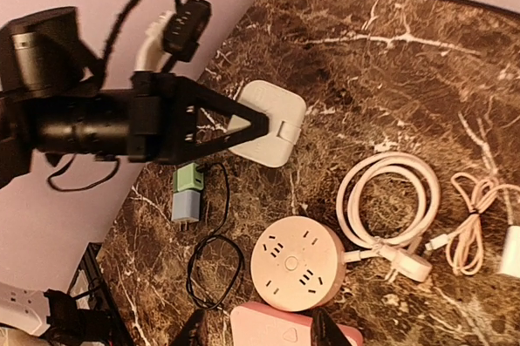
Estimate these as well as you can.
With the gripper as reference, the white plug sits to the right.
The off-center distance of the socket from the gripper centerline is 0.039 metres to the right.
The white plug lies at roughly 0.247 metres from the camera.
